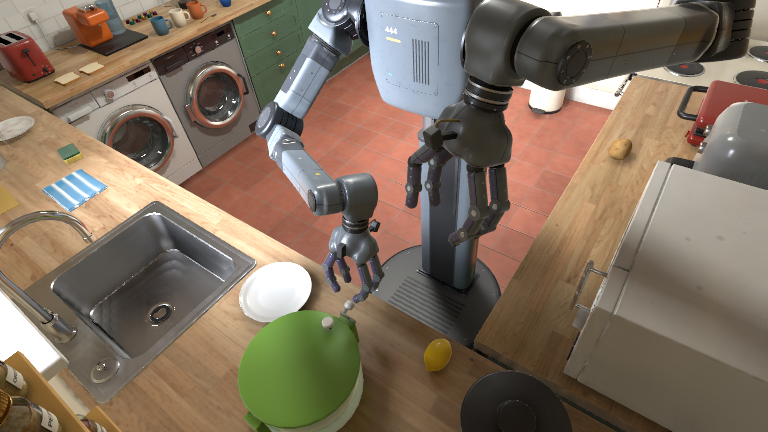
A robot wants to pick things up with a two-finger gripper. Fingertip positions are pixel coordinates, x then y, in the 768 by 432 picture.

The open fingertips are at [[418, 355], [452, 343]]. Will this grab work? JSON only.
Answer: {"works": true}

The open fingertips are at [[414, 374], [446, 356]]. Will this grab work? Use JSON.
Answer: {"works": false, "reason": "finger_hits_object"}

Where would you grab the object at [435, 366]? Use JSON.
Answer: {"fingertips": [[420, 355], [455, 357]]}

